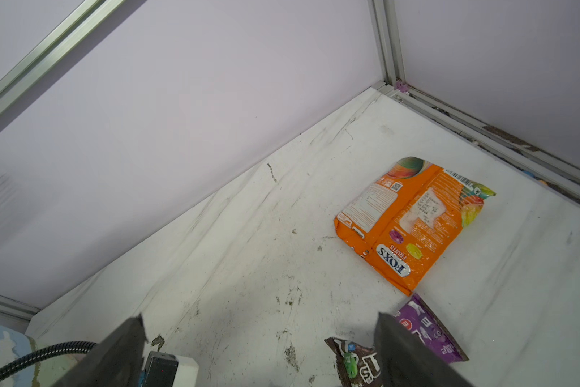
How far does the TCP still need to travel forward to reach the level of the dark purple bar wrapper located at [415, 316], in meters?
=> Approx. 0.105 meters
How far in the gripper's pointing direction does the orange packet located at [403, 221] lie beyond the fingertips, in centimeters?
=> Approx. 18.6 centimeters
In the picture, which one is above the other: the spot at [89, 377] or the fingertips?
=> The fingertips
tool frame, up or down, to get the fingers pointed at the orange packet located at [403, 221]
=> Down
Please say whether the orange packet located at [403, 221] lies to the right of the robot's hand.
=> Yep
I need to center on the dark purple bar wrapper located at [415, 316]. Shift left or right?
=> Right
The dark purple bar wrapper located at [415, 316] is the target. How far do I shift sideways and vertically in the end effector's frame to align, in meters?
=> 0.168 meters to the right / 0.138 meters down
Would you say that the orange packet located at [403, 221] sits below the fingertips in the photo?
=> Nope
